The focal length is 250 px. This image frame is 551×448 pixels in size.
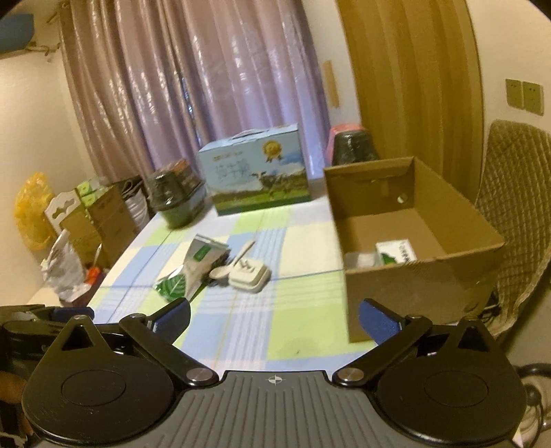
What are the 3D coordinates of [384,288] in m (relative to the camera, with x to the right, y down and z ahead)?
(0.118, 0.054, 0.256)

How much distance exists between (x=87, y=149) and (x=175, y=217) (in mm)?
1624

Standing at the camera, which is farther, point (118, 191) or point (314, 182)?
point (118, 191)

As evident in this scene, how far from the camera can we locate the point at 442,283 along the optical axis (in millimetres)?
246

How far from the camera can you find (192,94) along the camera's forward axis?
133.9 cm

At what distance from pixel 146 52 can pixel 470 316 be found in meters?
1.943

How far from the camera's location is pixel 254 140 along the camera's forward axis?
1.977 feet

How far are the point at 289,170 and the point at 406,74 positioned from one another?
49.2 centimetres

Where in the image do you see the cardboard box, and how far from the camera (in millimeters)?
[413,220], 507 millimeters

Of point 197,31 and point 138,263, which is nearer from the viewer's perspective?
point 138,263

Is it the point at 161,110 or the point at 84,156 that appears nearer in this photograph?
the point at 161,110

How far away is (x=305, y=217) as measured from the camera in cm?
62.1

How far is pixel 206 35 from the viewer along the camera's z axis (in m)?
1.163

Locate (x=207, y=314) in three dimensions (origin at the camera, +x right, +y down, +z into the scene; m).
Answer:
(-0.116, 0.132, 0.424)

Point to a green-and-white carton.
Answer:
[396,253]

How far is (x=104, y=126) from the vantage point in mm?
1503

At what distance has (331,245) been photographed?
510mm

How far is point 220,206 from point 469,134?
894mm

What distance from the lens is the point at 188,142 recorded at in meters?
1.511
